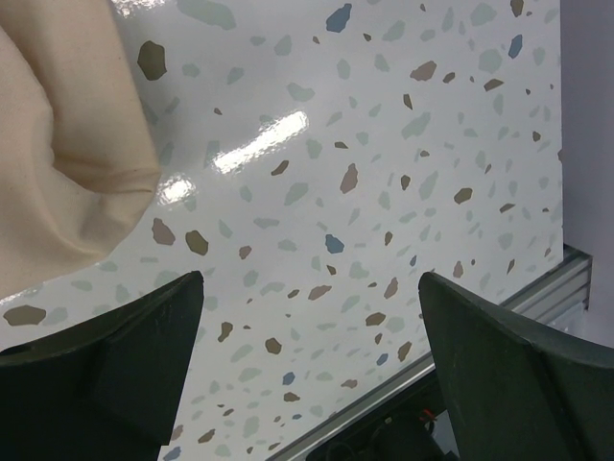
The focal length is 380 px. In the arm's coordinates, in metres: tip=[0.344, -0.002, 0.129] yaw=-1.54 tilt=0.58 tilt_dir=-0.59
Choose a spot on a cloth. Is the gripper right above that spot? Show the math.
Cloth: at (80, 170)
Spot straight below the gripper: (249, 194)
Gap right in the picture ~ -0.094 m
Gap up in the picture ~ 0.026 m
Picture right, in the arm's axes = (cos(yaw), sin(yaw)) = (cos(-1.54), sin(-1.54)) = (0.031, -1.000)
Picture up, in the arm's axes = (-sin(yaw), cos(yaw)) = (1.000, 0.031)
Move = gap right * picture right + gap up * picture up = -0.094 * (0.031, -1.000) + 0.026 * (1.000, 0.031) = (0.023, 0.095) m
Target = tip + move = (0.344, -0.002) + (0.023, 0.095) = (0.367, 0.093) m
Distance to move = sqrt(0.023**2 + 0.095**2) = 0.098 m
Lined up (within 0.02 m)? 0.098 >= 0.02, so no
